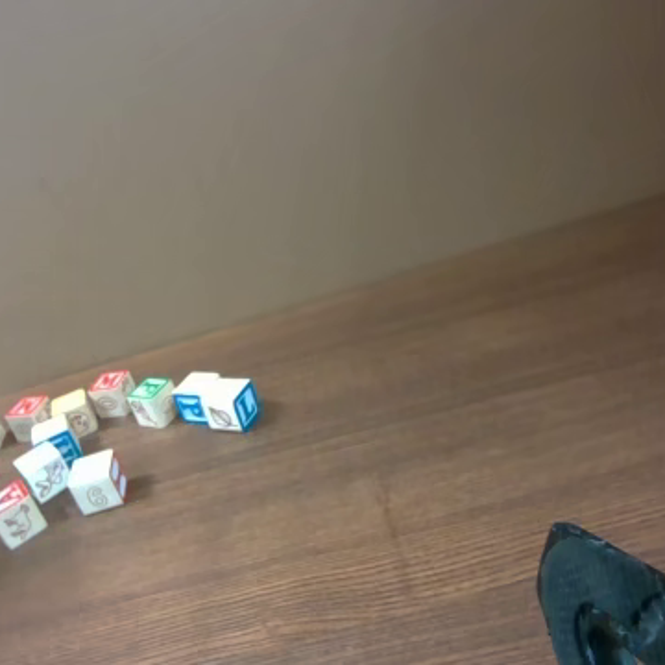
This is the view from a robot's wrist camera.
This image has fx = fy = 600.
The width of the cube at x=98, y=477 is 1.5 inches.
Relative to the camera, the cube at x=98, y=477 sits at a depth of 16.1 inches.
